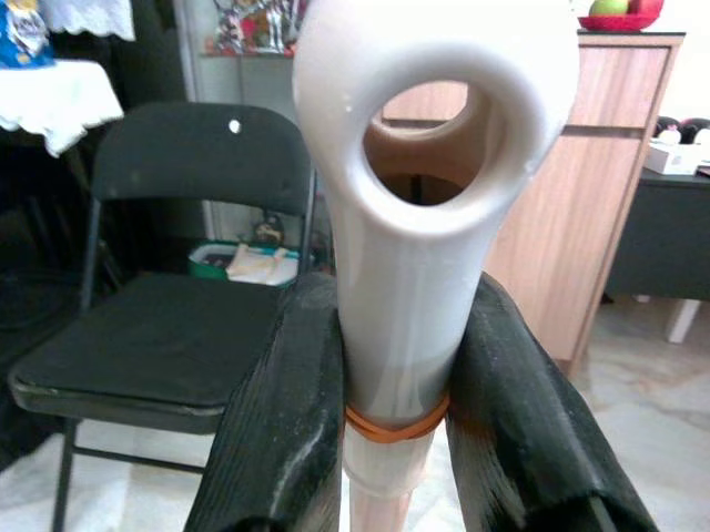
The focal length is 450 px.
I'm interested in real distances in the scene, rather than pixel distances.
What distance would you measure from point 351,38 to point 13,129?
1277 mm

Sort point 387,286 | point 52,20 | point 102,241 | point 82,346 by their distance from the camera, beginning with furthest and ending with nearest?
1. point 52,20
2. point 102,241
3. point 82,346
4. point 387,286

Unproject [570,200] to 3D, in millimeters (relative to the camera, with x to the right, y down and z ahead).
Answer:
(485, -159, 1035)

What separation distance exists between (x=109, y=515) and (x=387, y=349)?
43.35 inches

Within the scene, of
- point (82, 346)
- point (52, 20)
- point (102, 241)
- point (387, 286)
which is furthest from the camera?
point (52, 20)

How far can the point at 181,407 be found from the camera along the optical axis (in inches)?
25.64

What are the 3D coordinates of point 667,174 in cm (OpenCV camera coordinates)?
(80.7, -24.9, 117.8)

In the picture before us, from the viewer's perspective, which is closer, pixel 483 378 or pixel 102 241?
pixel 483 378

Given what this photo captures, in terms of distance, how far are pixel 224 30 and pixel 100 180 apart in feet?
1.964

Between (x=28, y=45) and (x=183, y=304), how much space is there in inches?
30.87

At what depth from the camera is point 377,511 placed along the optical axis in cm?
12.1

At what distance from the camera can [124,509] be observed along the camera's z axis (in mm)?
926

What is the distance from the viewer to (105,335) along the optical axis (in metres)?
0.802

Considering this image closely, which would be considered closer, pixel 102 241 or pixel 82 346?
pixel 82 346

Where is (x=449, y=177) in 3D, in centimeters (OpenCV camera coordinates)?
(1.4, -1.4, 6.9)

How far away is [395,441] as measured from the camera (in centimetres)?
8.7

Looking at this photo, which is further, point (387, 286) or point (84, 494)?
point (84, 494)

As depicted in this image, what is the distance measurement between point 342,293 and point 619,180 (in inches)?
43.89

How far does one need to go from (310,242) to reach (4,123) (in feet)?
2.547

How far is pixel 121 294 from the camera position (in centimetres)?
89.4

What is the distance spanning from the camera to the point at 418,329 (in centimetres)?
6.5

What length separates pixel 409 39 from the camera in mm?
51

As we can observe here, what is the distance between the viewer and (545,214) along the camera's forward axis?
1058 millimetres
